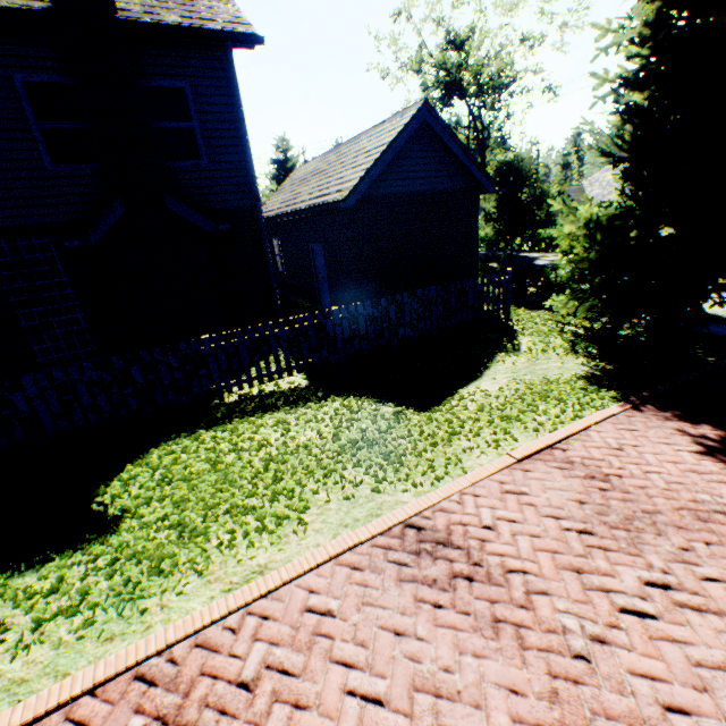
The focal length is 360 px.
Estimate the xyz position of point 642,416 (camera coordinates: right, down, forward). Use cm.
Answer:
(473, 91, 614)

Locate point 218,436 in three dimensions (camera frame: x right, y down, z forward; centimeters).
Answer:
(-239, 121, 601)

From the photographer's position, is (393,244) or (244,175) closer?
(244,175)

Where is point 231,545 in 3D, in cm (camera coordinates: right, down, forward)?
(-141, 196, 390)

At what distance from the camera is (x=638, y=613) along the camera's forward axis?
9.86ft

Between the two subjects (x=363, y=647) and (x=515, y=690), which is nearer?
(x=515, y=690)

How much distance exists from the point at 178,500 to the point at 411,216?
33.4 feet

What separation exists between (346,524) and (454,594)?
1358 mm

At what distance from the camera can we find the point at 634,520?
396cm

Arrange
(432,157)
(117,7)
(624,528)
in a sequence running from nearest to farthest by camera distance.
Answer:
(624,528) < (117,7) < (432,157)

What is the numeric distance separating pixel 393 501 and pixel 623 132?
34.9 ft

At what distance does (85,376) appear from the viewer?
6023mm

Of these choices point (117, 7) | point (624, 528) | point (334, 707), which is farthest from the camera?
point (117, 7)

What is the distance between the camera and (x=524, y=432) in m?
5.88

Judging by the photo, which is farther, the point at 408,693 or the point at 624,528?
the point at 624,528

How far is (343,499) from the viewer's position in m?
4.42

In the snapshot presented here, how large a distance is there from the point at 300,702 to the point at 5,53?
35.6 ft

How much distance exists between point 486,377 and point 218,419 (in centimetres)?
561

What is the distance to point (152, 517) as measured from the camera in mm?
4238

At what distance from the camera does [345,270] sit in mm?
11312

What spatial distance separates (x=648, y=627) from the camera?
9.50 ft

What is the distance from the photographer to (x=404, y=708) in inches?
99.2

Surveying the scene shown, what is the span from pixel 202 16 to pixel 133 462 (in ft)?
30.9
